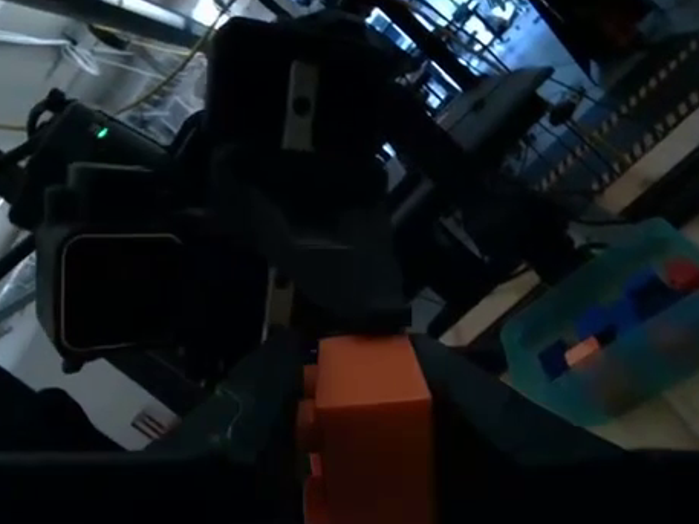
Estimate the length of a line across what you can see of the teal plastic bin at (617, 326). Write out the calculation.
Real size ≈ 13.7 cm
Endpoints: (576, 273), (666, 388)
Apparent size = √((666 - 576)² + (388 - 273)²) = 146 px
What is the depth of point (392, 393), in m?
0.08
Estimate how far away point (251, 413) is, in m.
0.07
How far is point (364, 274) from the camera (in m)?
0.12
